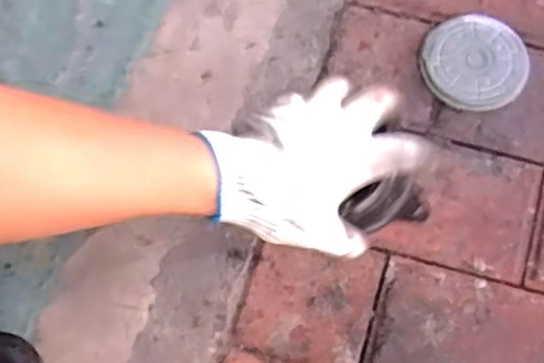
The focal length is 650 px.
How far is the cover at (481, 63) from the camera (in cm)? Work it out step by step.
Edges: (418, 62), (530, 62)
Real span ≈ 10.5 cm
Apparent span = 530 − 418 = 112 px
Distance from the camera = focal length × real span ÷ apparent span = 650 × 10.5 ÷ 112 = 60.9 cm
